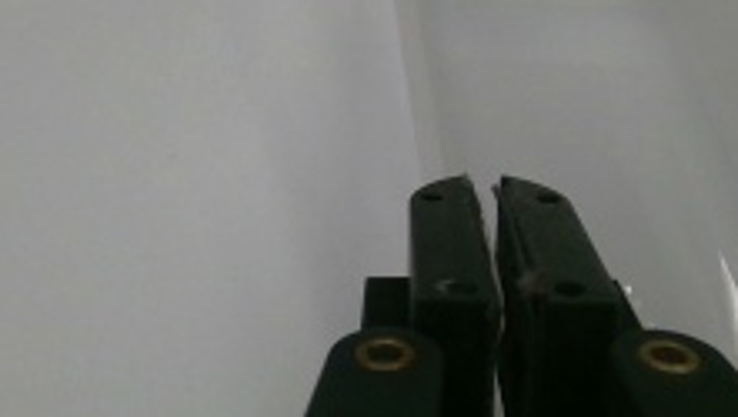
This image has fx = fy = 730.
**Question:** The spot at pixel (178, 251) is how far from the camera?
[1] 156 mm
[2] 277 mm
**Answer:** 1

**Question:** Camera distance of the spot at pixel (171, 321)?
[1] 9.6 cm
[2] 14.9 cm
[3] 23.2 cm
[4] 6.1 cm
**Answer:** 2

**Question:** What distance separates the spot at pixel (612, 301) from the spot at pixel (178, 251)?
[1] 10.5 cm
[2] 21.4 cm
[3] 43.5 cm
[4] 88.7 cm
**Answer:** 1

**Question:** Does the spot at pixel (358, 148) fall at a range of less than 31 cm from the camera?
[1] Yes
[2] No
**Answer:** 1

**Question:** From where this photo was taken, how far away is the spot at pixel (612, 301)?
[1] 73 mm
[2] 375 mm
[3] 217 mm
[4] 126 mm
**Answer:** 1

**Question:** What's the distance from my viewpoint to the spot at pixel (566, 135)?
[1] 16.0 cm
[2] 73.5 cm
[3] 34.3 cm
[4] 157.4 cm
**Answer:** 1

